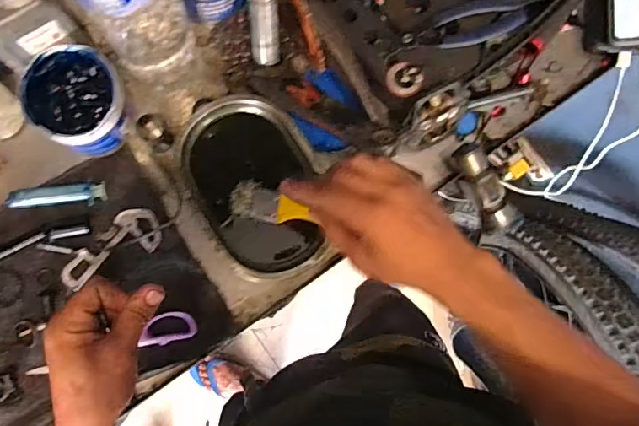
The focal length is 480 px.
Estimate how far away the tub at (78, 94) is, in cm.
54.9
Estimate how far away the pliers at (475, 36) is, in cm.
54.8
